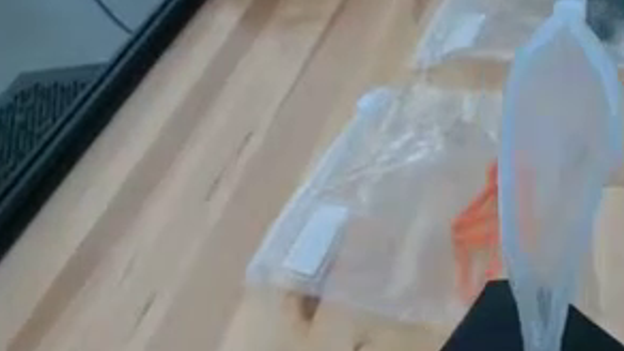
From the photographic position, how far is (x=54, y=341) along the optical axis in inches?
15.92

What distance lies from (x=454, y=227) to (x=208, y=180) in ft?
0.57

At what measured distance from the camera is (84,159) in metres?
0.53

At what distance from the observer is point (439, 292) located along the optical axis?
0.33 metres

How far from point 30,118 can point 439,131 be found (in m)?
0.66

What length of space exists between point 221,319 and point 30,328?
0.12 m

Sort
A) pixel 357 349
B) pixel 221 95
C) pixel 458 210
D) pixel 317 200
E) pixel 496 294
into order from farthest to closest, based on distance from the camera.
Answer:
1. pixel 221 95
2. pixel 317 200
3. pixel 458 210
4. pixel 357 349
5. pixel 496 294

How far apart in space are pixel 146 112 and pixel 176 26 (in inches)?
4.21

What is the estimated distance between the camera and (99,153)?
0.53m

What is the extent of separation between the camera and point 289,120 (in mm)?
475

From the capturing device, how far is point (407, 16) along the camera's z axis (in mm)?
519

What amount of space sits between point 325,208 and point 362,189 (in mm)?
23

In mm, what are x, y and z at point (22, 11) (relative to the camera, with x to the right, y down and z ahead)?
(-1046, -603, 2854)

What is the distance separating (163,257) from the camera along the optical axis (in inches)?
16.61

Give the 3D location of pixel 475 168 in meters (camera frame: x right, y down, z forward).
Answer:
(0.091, -0.004, 0.376)

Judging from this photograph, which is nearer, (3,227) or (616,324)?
(616,324)

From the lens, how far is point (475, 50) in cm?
45.2

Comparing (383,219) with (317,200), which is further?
(317,200)

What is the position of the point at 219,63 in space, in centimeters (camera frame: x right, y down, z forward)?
(-6.8, -8.6, 56.1)

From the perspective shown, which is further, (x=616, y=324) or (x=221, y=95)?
(x=221, y=95)

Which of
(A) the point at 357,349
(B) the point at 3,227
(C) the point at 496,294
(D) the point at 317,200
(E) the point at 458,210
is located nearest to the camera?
(C) the point at 496,294

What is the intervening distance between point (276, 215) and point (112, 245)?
4.16 inches

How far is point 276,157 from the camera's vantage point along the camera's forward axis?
45.1 centimetres
